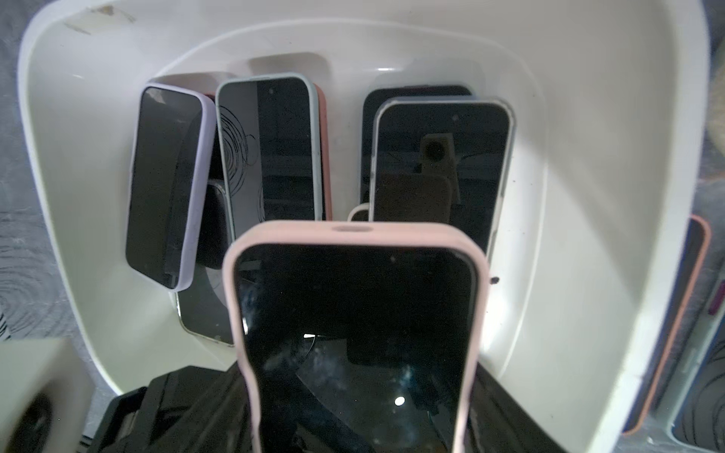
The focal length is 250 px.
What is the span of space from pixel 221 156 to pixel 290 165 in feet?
0.229

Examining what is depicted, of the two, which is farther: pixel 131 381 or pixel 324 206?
pixel 131 381

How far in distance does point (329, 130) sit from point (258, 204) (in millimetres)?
75

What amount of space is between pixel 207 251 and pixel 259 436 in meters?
0.182

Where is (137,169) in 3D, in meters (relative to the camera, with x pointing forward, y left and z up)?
(0.213, 0.184, 0.045)

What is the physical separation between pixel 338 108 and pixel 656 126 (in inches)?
6.35

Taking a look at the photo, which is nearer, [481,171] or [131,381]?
[481,171]

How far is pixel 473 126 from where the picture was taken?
0.137 metres

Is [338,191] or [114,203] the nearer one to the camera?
[338,191]

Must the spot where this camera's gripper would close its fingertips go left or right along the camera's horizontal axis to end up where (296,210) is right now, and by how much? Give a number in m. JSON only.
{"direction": "left", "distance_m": 0.043}

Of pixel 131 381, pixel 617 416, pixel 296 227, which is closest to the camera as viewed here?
pixel 296 227

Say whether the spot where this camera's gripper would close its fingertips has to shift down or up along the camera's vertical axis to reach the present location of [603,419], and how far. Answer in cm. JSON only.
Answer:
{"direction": "down", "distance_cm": 2.8}

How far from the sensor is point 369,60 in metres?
0.172

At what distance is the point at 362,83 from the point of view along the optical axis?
178mm

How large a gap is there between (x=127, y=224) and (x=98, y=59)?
124 mm

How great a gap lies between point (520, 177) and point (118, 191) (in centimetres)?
32.4

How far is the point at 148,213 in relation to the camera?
0.213 m

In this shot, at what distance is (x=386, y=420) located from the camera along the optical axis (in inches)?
3.44

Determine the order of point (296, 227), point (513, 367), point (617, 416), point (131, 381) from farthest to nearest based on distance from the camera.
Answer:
point (131, 381), point (513, 367), point (617, 416), point (296, 227)

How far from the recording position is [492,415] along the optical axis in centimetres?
7.1

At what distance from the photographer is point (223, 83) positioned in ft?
0.575

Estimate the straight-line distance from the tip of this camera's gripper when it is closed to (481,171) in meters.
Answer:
0.114

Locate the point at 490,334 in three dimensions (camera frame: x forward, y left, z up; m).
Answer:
(0.194, -0.103, -0.077)

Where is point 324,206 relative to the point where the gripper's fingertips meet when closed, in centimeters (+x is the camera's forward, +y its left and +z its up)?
(9.8, 2.4, 6.5)

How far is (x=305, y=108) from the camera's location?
0.165 m

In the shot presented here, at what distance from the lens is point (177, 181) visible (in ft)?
0.662

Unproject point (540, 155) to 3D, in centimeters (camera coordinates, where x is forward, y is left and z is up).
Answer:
(15.6, -11.4, 4.1)
